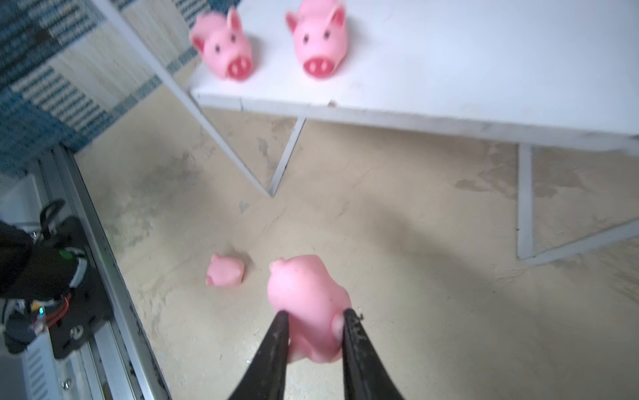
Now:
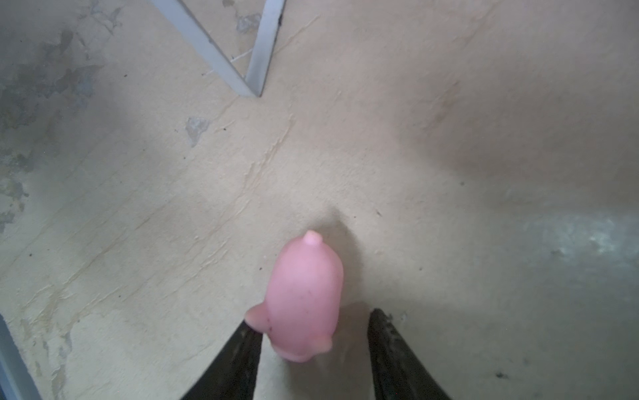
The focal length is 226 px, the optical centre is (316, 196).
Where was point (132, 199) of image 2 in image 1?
[208, 234]
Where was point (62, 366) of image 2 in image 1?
[158, 313]
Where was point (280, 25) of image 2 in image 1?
[285, 168]
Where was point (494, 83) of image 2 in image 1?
[360, 203]
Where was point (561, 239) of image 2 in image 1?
[375, 262]
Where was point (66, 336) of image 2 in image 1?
[163, 298]
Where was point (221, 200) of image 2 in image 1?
[250, 238]
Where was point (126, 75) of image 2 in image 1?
[213, 178]
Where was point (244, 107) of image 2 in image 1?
[266, 200]
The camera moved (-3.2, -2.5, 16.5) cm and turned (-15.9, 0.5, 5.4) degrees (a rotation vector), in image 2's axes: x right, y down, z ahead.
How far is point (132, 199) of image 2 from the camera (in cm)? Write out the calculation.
Same point in image 1: (208, 234)
Lens distortion: small
Without the rotation = (208, 234) rotated by (15.9, -0.5, -5.4) degrees = (208, 181)
Parallax in x = 208 - 132 = 76 px
Pixels from centre = 208 - 316 = -108 px
Depth = (focal length × move right - pixels from centre × move ahead) / parallax = (226 × (-3.2) - (-108) × 16.5) / 76 = (-723.2 - (-1782)) / 76 = 1058.8 / 76 = 13.9 cm
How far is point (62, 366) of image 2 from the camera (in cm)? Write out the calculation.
Same point in image 1: (158, 313)
Lens distortion: small, but non-square pixels can throw off triangulation
Depth by eye ≈ 13.4 cm
